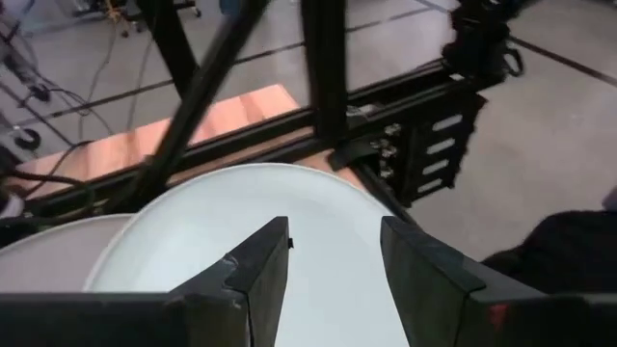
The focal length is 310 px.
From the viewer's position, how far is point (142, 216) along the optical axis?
290mm

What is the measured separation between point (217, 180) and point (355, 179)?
0.151 m

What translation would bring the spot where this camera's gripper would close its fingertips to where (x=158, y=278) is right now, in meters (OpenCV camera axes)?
(-0.140, 0.067, 0.155)

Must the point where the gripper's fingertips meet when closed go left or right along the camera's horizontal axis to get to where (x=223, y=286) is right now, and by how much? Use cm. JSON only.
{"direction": "left", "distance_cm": 2.7}

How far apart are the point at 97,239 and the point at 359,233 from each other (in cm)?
24.8

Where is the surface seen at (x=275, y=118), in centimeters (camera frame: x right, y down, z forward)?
(-4.7, -7.8, 41.1)

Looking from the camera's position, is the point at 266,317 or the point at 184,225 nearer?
the point at 266,317

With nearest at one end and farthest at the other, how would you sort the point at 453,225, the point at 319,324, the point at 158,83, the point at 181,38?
the point at 319,324 < the point at 181,38 < the point at 453,225 < the point at 158,83

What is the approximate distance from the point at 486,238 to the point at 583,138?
811 mm

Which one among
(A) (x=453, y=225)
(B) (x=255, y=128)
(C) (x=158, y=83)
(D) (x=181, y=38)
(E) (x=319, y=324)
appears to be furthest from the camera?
(C) (x=158, y=83)

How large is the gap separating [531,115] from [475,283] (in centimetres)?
190.4

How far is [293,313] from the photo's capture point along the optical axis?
10.09 inches

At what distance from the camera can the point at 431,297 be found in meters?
0.072

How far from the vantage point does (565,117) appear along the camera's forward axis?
1.551m

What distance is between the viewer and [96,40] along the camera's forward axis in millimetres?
2914

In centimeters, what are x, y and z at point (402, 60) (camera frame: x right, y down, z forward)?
(63.0, -80.6, 214.5)

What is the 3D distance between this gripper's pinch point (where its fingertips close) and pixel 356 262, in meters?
0.185

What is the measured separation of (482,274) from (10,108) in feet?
8.851

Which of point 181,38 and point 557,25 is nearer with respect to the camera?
point 181,38

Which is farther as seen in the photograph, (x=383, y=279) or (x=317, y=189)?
(x=317, y=189)

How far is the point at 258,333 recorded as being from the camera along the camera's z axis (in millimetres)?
66

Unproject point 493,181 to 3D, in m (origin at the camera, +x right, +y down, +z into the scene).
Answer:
(0.762, 0.020, 1.299)

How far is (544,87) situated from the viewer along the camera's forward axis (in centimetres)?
175.5

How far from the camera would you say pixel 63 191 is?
1.163 feet

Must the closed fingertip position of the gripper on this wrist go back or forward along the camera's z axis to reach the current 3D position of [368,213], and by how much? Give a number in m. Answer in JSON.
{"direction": "forward", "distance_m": 0.208}

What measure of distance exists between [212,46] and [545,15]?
3.109 meters

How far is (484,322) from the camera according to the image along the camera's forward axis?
0.178 feet
